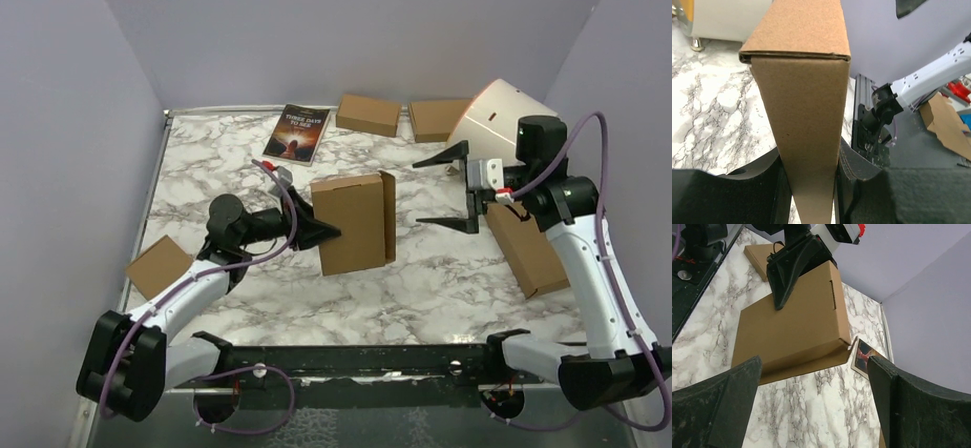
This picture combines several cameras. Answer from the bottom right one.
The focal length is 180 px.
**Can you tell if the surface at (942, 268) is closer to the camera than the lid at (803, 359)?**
no

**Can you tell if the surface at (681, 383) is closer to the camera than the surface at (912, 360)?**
yes

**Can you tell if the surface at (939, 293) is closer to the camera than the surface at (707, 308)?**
no

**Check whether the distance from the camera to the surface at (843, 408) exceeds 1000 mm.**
no

